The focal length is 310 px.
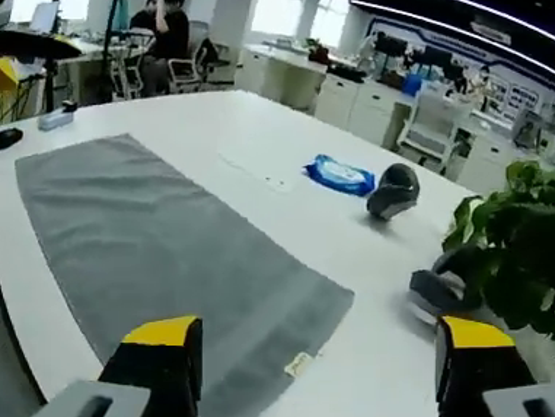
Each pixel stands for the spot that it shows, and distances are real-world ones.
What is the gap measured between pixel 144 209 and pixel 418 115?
8.497 ft

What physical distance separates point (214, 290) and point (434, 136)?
2.56 m

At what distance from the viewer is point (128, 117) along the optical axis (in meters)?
0.86

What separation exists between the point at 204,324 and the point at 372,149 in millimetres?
903

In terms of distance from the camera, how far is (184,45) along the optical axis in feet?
8.69

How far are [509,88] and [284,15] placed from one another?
4981 millimetres

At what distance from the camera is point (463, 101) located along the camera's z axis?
268.7 centimetres

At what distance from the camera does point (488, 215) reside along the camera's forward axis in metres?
0.43

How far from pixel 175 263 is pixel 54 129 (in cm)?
63.2

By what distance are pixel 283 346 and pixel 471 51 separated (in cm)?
697.1

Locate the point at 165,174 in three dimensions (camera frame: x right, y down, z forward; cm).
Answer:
(-24.3, -7.0, 63.2)

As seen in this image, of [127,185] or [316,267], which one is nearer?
[316,267]

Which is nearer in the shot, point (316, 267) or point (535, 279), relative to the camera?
point (535, 279)

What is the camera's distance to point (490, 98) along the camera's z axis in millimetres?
4862

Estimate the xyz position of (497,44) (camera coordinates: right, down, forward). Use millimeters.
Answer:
(4520, -3377, 4508)

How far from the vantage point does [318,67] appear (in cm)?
307.9

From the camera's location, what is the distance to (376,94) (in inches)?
103.19

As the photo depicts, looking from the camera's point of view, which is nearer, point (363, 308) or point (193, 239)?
point (363, 308)

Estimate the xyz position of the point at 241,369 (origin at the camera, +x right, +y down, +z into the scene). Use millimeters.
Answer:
(-45, 185, 318)

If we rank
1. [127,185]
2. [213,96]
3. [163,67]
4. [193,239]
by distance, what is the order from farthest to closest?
1. [163,67]
2. [213,96]
3. [127,185]
4. [193,239]

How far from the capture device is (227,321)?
1.220 feet

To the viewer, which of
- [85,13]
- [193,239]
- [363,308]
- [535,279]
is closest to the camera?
[535,279]

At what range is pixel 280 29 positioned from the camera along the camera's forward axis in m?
5.53
